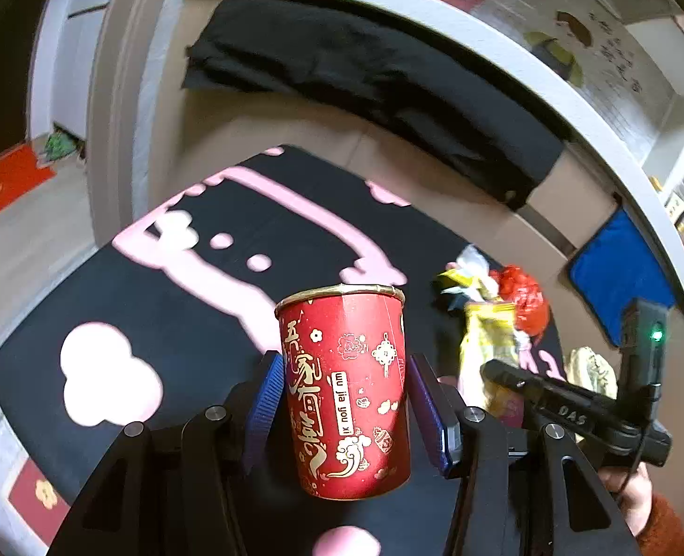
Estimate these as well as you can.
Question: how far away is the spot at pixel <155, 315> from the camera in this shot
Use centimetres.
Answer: 18.1

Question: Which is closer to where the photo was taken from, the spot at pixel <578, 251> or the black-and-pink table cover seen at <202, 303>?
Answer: black-and-pink table cover seen at <202, 303>

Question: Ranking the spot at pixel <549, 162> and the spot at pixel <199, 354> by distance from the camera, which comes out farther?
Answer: spot at pixel <549, 162>

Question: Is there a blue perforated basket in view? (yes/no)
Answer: No.

